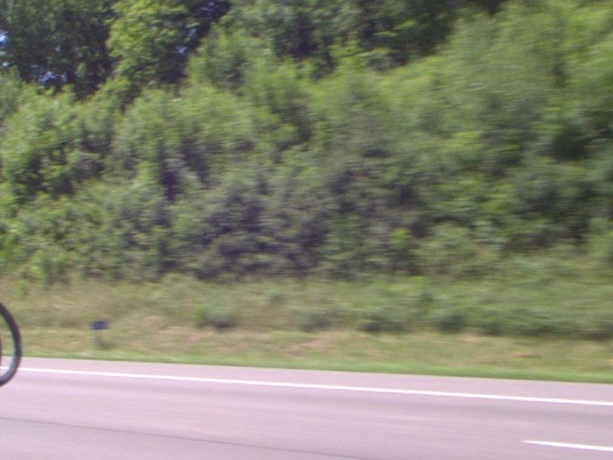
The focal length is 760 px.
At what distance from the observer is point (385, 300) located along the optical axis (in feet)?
67.7

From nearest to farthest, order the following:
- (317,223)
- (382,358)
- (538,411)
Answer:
(538,411) < (382,358) < (317,223)

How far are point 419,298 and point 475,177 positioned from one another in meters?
4.77

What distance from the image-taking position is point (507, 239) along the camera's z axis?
70.1ft

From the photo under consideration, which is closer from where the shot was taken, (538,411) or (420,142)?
(538,411)

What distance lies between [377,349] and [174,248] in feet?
33.0

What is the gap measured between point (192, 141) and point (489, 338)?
1516 centimetres

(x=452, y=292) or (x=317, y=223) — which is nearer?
(x=452, y=292)

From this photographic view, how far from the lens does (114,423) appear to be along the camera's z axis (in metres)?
9.46

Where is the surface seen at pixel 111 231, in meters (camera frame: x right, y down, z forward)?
(-7.60, 0.02, 29.08)

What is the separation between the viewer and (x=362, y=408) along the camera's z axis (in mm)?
11093

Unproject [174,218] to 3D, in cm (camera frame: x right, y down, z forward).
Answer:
(-474, -39, 2695)

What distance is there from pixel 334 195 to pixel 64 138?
16865mm

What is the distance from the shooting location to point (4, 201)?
34.9 m

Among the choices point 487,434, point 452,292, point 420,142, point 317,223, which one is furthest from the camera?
point 420,142

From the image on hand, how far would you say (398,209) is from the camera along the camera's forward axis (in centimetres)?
2302

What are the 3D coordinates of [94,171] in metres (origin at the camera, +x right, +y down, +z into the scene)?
(-9.74, -2.58, 34.49)

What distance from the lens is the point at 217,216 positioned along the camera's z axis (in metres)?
25.7

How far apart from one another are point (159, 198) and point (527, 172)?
13051 millimetres

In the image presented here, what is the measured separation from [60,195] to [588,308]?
23.4 metres

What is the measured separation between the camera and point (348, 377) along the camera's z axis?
51.8 ft

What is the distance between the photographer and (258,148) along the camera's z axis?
2828cm
